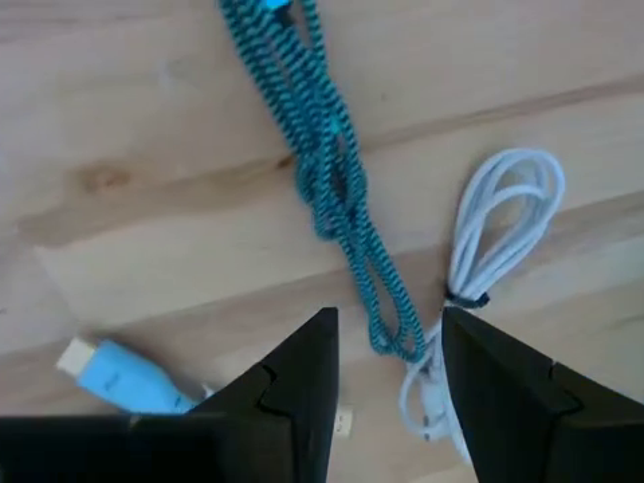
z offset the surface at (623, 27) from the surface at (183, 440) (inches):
4.1
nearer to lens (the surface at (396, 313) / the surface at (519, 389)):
surface at (519, 389)
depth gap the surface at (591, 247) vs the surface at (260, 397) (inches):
4.5
